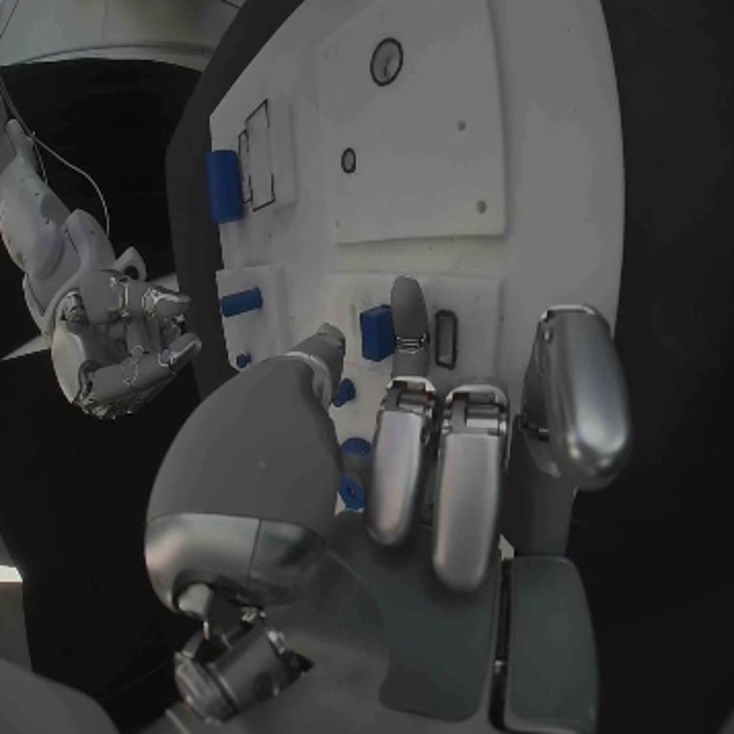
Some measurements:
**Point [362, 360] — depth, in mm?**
roughly 179 millimeters

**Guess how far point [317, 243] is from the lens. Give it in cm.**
roughly 19.3 centimeters

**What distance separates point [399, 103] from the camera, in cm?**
roughly 11.4 centimeters

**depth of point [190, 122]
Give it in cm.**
roughly 34.1 centimeters

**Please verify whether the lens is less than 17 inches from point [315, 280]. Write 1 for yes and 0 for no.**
1

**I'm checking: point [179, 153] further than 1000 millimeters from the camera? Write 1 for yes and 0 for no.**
0

